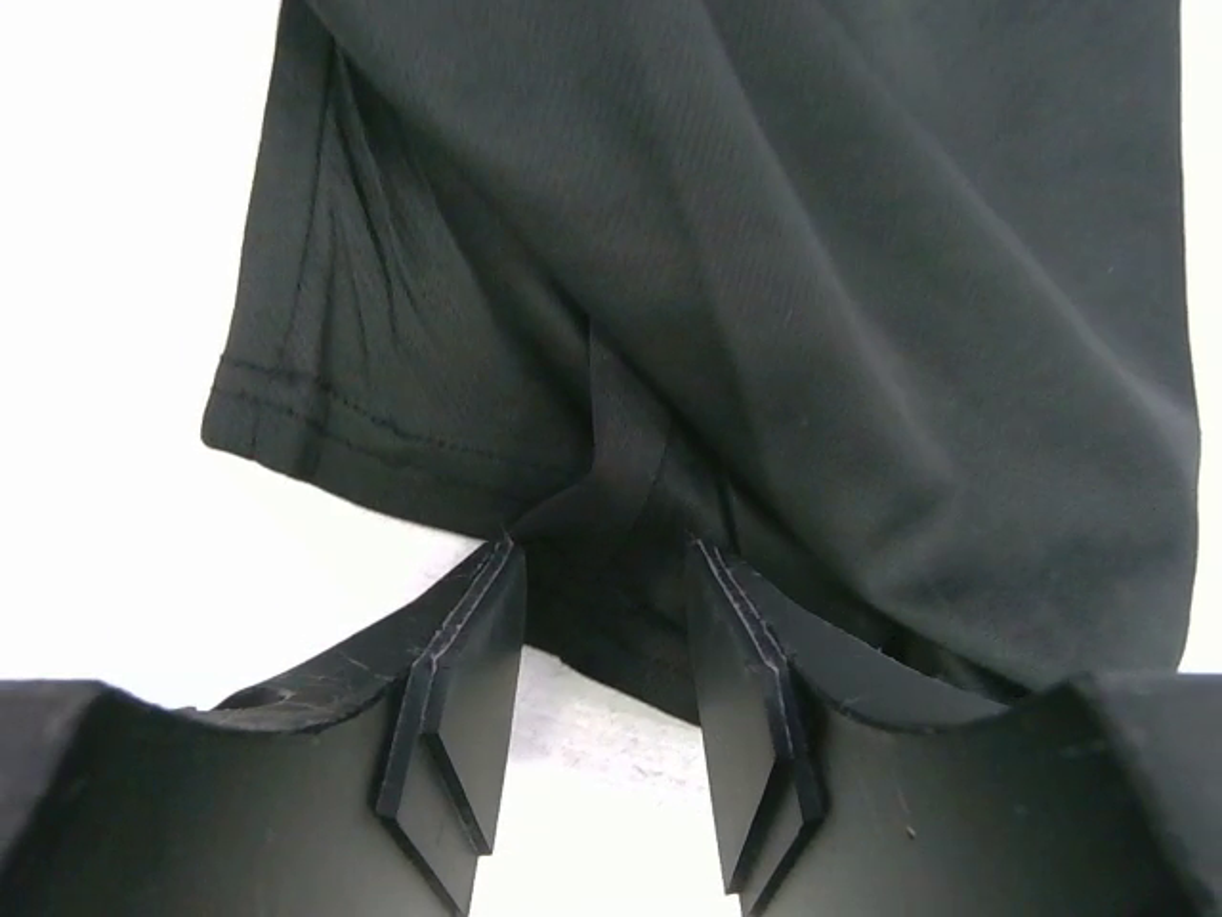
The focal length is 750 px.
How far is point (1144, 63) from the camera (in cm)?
16.5
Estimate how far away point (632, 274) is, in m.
0.13
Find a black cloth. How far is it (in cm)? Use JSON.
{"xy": [804, 285], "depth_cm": 13.1}
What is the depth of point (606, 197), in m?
0.13
